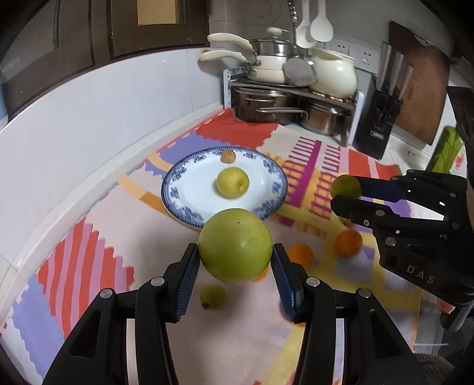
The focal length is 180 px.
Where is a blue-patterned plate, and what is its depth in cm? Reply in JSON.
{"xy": [191, 198], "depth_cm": 29.5}
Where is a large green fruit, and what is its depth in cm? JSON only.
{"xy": [234, 243], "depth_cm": 9.3}
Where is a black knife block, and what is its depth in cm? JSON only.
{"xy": [367, 135], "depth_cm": 38.1}
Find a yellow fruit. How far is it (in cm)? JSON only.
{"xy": [344, 185], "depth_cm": 14.0}
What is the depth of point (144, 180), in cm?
33.8
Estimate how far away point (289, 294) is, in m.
0.069
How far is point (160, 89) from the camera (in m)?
0.333
